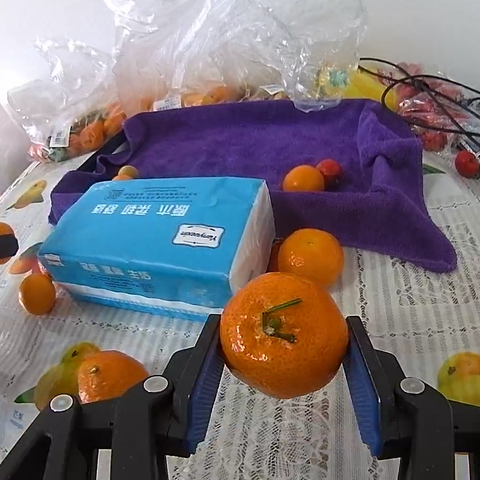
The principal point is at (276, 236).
camera frame is x right, y down, z forward. where is the blue tissue pack, in inches?
[-2.8, 0.1, 6.6]
Could you estimate the x, y, z coordinates of the mandarin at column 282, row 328 relative to the camera? I'd like them in inches, and the axes are x right, y down, z forward.
[0.0, 1.0, 3.7]
